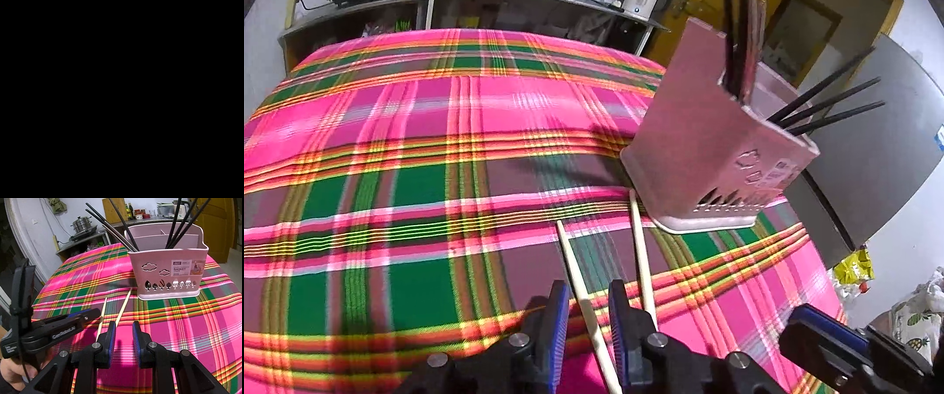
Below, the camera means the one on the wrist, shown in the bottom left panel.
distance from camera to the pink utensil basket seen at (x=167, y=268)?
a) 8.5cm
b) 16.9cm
b)
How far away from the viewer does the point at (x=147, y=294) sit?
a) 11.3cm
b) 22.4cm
b)
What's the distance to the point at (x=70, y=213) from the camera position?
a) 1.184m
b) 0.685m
a)
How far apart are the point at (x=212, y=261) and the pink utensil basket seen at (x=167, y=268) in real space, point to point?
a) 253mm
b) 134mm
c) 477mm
a)
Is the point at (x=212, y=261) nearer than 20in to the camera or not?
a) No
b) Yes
b)
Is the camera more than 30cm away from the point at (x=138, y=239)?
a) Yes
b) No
b)
